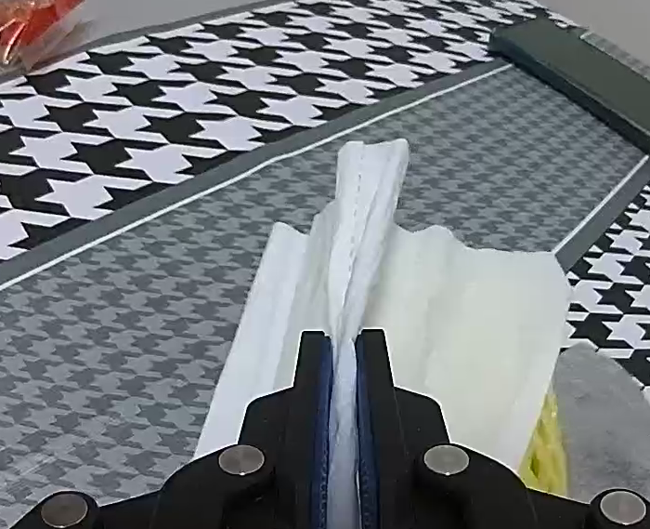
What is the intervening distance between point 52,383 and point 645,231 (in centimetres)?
25.0

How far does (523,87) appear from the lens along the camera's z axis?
310mm

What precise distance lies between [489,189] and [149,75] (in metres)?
0.170

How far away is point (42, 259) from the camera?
180 mm

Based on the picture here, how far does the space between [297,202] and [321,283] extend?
0.305 ft

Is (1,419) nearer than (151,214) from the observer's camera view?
Yes

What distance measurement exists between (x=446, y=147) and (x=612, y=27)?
940 millimetres

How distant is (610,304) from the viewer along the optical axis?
0.205 metres

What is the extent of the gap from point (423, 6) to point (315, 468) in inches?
14.18

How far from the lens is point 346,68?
290mm

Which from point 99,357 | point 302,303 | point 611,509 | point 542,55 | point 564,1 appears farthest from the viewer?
point 564,1

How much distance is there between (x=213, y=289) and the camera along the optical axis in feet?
0.606

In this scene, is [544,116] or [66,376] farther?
[544,116]

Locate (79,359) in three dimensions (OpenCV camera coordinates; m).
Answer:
(-0.073, 0.030, 0.159)

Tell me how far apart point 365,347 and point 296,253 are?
49 mm

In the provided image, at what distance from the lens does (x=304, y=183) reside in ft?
0.737

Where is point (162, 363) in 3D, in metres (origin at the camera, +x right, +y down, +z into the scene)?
(-0.048, 0.030, 0.164)

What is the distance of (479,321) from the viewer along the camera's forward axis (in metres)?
0.136

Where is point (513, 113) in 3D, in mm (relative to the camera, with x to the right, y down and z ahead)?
(101, -79, 287)

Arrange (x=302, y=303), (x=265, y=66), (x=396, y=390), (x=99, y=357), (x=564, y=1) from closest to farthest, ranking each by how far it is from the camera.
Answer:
(x=396, y=390) → (x=302, y=303) → (x=99, y=357) → (x=265, y=66) → (x=564, y=1)

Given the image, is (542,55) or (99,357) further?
(542,55)

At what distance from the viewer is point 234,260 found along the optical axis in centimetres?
19.4

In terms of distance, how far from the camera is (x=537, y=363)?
0.131m
